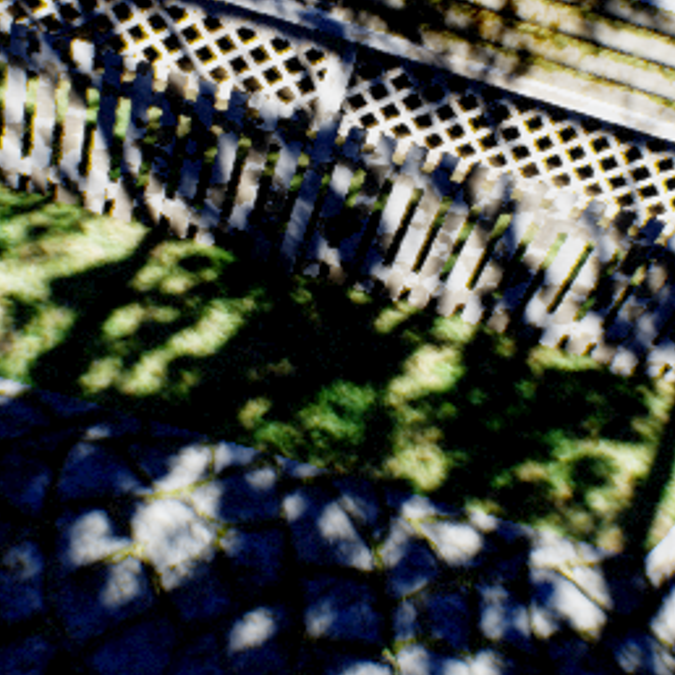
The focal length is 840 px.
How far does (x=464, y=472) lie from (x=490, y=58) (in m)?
3.37

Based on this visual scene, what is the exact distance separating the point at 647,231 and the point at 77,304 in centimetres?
356

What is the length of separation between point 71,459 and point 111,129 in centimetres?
203

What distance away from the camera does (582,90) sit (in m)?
6.64

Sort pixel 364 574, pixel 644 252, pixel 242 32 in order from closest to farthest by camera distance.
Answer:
pixel 364 574 < pixel 644 252 < pixel 242 32

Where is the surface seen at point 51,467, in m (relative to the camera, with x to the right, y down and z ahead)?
(-1.44, 0.61, 4.41)

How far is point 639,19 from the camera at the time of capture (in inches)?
243

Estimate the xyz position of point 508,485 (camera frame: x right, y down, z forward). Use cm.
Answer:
(100, 82, 517)

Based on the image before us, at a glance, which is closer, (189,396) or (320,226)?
(189,396)

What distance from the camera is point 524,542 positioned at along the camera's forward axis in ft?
16.2

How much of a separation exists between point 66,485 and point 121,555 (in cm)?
46

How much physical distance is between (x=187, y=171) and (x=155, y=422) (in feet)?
5.31

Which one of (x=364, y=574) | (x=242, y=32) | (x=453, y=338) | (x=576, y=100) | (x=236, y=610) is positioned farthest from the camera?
(x=242, y=32)

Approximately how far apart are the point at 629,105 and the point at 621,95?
0.40ft

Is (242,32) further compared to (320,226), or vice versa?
(242,32)

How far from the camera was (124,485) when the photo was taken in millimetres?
4460

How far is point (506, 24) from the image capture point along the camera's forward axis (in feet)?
20.7

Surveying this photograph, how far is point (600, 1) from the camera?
609 cm

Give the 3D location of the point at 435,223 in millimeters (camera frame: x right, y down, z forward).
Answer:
(796, -954, 6754)

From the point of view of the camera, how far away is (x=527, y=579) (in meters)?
4.78

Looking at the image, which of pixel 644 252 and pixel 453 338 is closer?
pixel 644 252

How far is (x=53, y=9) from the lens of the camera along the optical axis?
6.74m

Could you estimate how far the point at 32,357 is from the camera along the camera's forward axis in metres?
4.81
